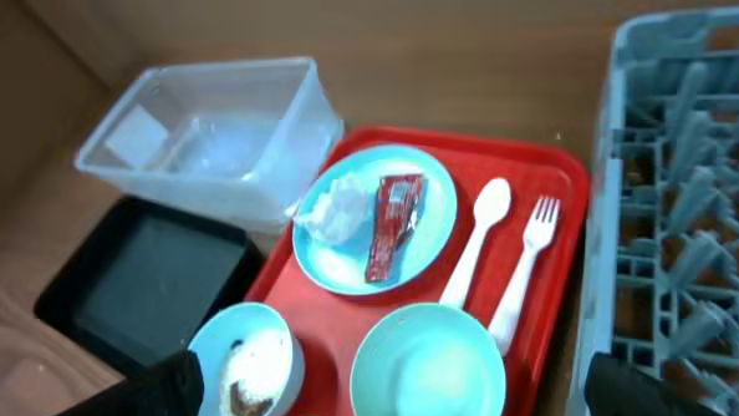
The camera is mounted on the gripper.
(1) Lateral offset, tool tip to the rack at (709, 249)?
Solution: Right 21.0 centimetres
(2) How far into the scene is the rack at (709, 249), counting from the camera?
Solution: 26.7 centimetres
